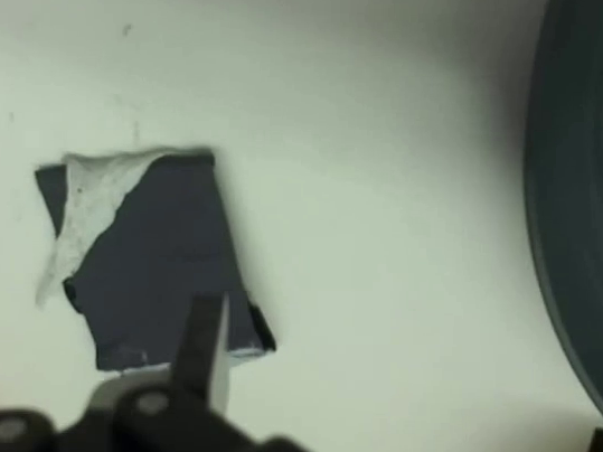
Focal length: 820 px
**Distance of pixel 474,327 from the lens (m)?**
about 0.240 meters

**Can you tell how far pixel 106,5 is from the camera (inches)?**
about 8.1 inches

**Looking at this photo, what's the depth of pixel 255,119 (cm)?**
about 21.7 centimeters

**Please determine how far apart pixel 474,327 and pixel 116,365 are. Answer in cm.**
about 10.5 centimeters

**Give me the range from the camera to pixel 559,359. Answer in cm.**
about 24.3 centimeters

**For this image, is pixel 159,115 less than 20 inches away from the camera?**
yes

